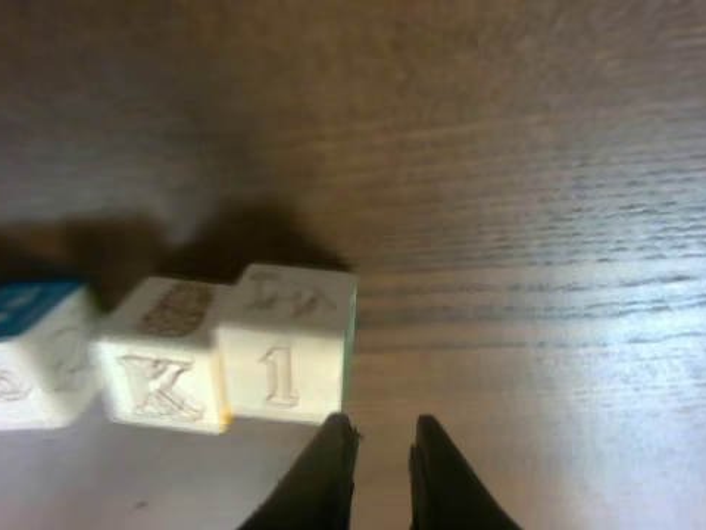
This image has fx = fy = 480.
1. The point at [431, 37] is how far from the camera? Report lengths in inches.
About 4.2 in.
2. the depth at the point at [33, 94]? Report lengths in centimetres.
About 12.4 cm.
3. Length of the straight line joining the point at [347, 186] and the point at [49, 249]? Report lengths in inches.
About 3.6 in.
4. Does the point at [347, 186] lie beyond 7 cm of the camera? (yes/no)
Yes.
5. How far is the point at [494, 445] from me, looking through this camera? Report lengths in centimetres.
About 16.4 cm.
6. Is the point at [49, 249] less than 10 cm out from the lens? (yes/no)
No.
